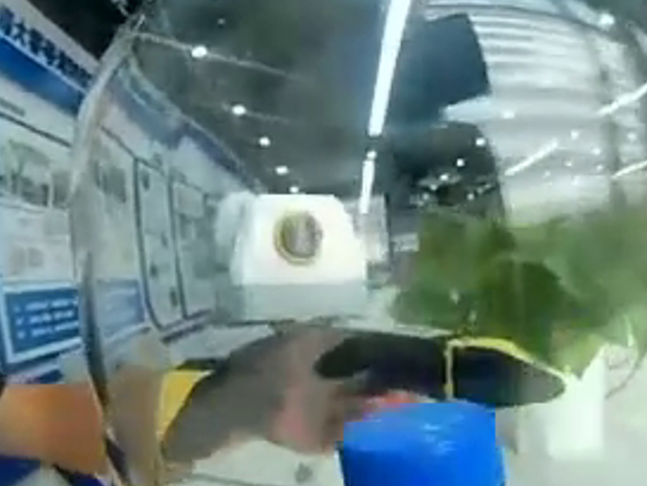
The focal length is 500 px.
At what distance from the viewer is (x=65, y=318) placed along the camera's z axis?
2.327m

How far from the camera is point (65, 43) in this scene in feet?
8.198

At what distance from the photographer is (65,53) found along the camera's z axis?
8.261 ft

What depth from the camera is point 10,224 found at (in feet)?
6.392

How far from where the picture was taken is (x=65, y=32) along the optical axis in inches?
97.86
